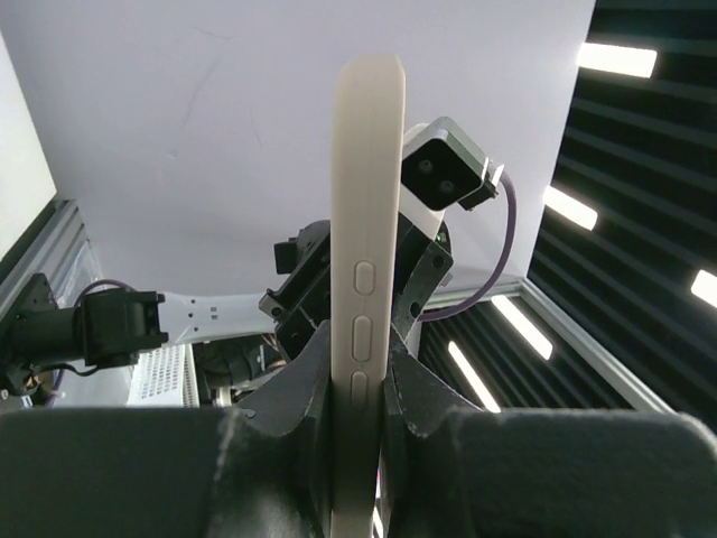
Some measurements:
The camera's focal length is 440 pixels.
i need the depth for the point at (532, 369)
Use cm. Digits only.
323.8
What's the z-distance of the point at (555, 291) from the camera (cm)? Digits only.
287.0
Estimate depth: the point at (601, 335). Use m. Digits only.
2.545
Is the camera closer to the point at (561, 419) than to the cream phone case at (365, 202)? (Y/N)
Y
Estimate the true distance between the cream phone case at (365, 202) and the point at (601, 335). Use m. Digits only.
2.855
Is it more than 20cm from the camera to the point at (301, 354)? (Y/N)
N
